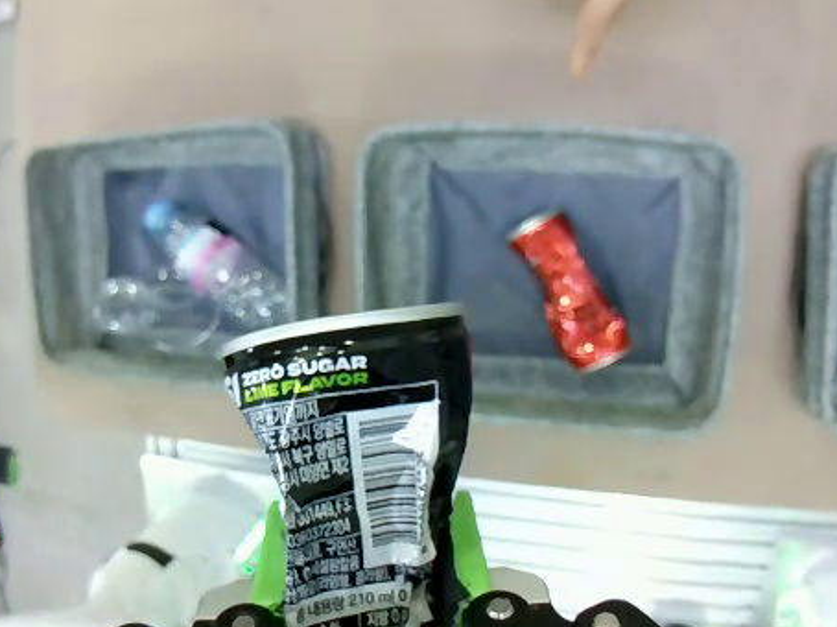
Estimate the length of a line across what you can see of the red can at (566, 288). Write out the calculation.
Real size ≈ 12.6 cm
Edge pixels: (529, 220), (608, 364)
Size in pixels = √((608 − 529)² + (364 − 220)²) = 164 px
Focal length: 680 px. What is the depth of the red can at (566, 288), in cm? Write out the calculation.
Distance = focal length × real size / size in pixels = 680 × 12.6 / 164 = 52.2 cm
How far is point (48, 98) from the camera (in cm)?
65.3
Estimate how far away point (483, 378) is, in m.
0.579
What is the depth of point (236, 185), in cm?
60.4
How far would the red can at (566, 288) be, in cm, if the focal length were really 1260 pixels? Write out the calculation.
Distance = focal length × real size / size in pixels = 1260 × 12.6 / 164 = 96.8 cm
